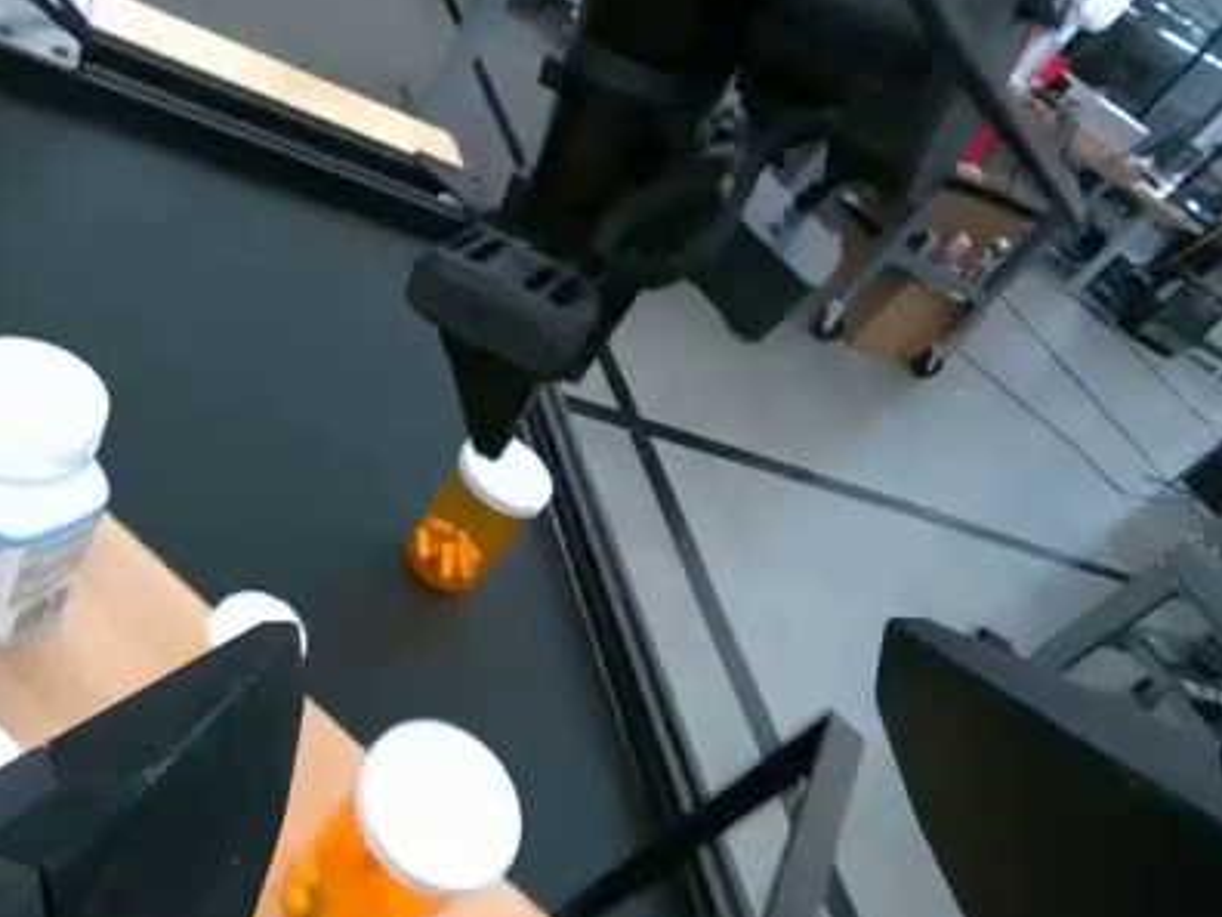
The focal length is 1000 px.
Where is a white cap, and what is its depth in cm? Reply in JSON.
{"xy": [436, 788], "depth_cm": 25.7}
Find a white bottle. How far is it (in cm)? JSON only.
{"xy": [4, 492], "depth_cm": 25.3}
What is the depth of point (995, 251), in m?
3.707
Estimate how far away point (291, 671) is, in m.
0.102
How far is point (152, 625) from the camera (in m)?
0.325
